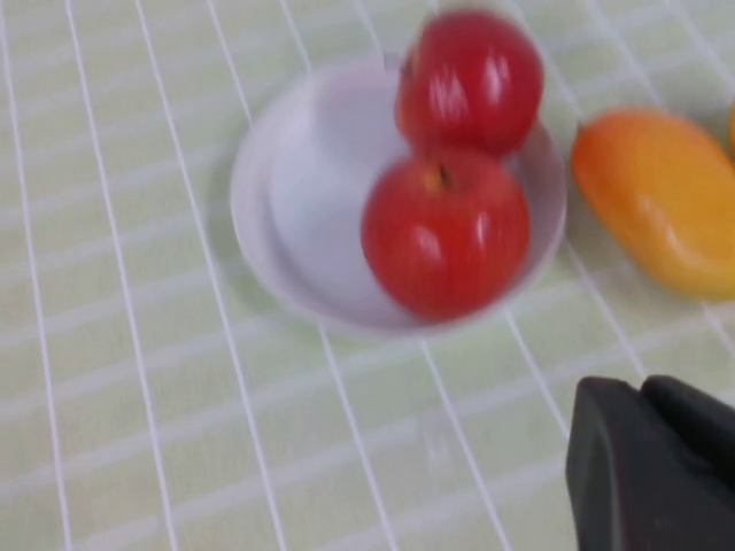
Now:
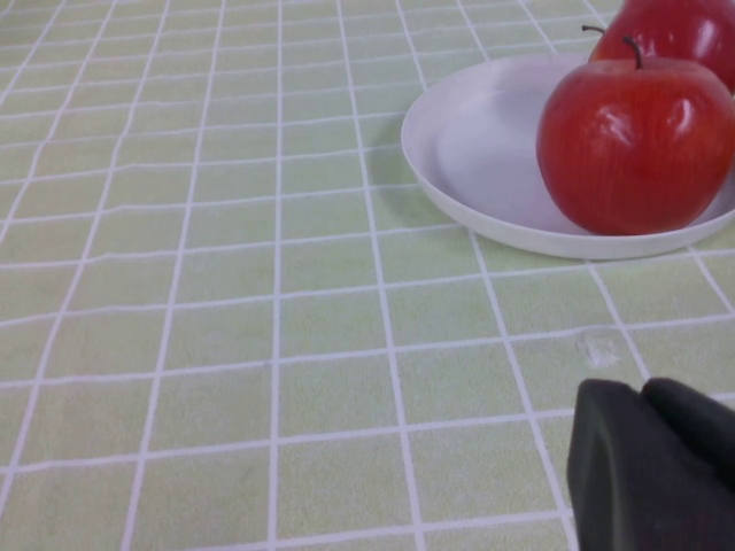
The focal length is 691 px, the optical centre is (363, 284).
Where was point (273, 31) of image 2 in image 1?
[63, 25]
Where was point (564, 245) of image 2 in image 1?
[397, 339]
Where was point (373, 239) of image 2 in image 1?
[229, 339]
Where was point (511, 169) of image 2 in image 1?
[344, 224]
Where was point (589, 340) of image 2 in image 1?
[426, 435]
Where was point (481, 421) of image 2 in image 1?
[349, 539]
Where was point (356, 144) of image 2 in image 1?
[189, 203]
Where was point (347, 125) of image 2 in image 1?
[175, 177]
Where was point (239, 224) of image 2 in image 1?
[96, 343]
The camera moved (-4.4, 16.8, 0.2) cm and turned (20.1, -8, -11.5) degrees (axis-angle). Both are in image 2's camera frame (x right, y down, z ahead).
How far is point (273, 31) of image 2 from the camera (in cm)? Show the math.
Same point in image 1: (63, 25)
Lens distortion: small
Without the rotation = (63, 25) rotated by (-20.1, 8, 11.5) degrees = (217, 244)
Parallax in y = 244 - 31 = 213 px
Pixels from centre = 244 - 284 = -40 px
Depth = (focal length * move down - pixels from centre * move ahead) / parallax = (691 * 16.8 - (-40) * 0.2) / 213 = (11608.8 - (-8)) / 213 = 11616.8 / 213 = 54.5 cm
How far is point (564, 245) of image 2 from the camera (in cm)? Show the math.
Same point in image 1: (397, 339)
Lens distortion: small
Without the rotation = (397, 339) rotated by (-20.1, 8, 11.5) degrees = (464, 620)
Parallax in y = 620 - 245 = 375 px
Pixels from centre = 620 - 284 = 336 px
Depth = (focal length * move down - pixels from centre * move ahead) / parallax = (691 * 16.8 - 336 * 0.2) / 375 = (11608.8 - 67.2) / 375 = 11541.6 / 375 = 30.8 cm
